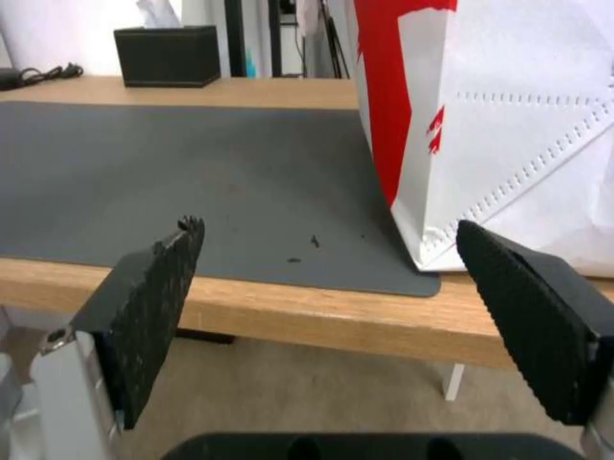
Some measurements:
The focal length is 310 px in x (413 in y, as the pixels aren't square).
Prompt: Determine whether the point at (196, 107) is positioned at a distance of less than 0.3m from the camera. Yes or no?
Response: no

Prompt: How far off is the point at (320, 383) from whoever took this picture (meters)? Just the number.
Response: 1.081

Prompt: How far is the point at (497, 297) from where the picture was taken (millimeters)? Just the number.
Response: 102

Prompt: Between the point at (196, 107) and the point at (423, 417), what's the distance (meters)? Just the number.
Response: 0.942

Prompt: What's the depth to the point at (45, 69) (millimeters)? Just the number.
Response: 904

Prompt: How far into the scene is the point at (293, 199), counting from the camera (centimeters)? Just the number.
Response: 32.4

